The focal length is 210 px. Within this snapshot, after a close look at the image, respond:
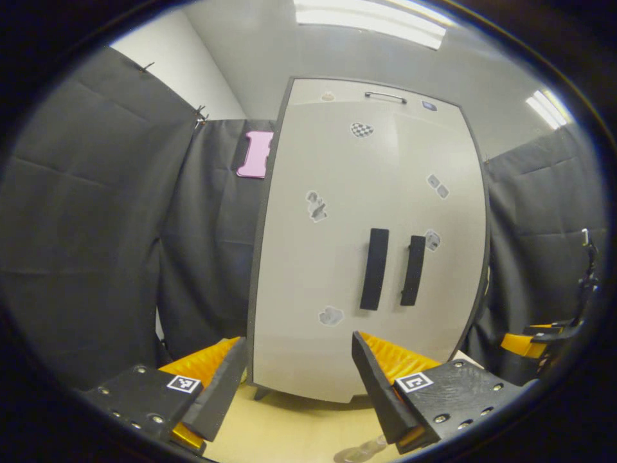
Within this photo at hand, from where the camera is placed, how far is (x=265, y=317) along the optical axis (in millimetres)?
417

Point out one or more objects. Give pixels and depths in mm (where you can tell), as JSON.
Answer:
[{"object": "pale two-door cabinet", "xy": [358, 245], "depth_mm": 395}, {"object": "plain white wall", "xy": [190, 77]}, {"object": "bottle", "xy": [360, 452]}]

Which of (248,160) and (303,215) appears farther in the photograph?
(248,160)

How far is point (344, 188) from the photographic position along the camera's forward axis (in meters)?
0.407

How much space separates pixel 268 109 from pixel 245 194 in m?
2.233

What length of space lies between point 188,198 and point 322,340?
978mm

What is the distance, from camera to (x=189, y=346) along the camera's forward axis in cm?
82.4

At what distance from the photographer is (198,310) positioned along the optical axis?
86.2 centimetres

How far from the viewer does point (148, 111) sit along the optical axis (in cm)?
61.0

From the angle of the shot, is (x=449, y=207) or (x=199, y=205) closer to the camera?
(x=449, y=207)

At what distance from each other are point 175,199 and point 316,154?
2.888 ft

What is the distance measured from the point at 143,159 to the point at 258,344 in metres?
0.999

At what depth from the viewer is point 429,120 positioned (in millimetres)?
408

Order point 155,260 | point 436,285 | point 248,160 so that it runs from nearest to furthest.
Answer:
1. point 436,285
2. point 155,260
3. point 248,160

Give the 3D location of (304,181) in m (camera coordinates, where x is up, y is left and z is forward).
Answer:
(0.121, 0.006, 0.423)

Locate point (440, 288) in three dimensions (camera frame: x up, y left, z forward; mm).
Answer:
(-139, -295, 372)

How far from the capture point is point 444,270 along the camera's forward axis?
0.373 metres

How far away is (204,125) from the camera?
102.2 cm
